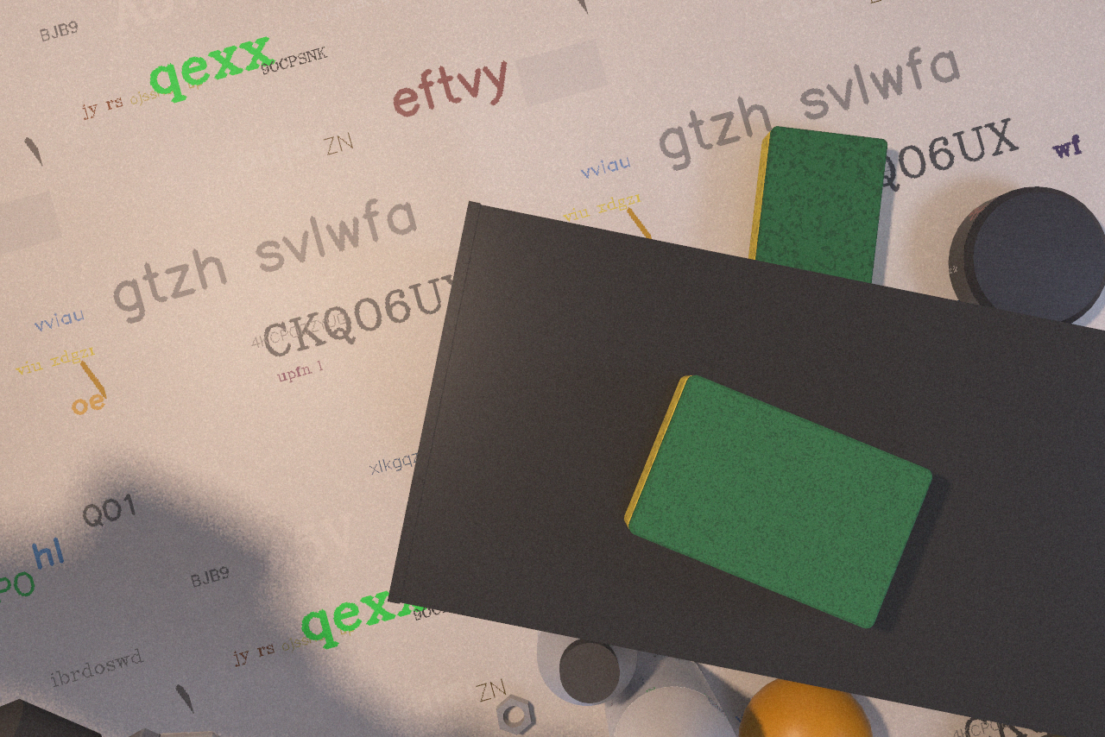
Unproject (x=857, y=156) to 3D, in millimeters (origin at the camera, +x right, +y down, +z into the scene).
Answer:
(177, -123, 690)

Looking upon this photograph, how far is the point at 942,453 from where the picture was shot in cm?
49.6

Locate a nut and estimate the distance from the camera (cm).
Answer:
(508, 724), 70.9 cm

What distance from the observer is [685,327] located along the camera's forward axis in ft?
1.627

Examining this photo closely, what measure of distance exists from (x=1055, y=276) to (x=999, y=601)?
26.6 centimetres

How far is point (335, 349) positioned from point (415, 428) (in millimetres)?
68

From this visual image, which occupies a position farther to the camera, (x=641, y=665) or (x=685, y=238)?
(x=685, y=238)

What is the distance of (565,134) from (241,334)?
0.231 meters

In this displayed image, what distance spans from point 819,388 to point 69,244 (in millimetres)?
470

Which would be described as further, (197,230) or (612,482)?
(197,230)

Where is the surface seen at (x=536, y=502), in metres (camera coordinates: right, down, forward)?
(-0.007, 0.056, 0.494)

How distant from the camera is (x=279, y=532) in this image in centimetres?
71.8

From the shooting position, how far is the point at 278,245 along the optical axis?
0.721 metres

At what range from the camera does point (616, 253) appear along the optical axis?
49.6cm

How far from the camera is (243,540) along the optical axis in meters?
0.718

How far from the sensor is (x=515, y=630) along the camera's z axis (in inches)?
28.26

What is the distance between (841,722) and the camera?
65.4 centimetres

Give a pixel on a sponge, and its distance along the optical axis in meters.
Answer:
(818, 202), 0.689 meters

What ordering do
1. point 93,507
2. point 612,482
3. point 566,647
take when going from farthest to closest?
point 93,507 > point 566,647 > point 612,482
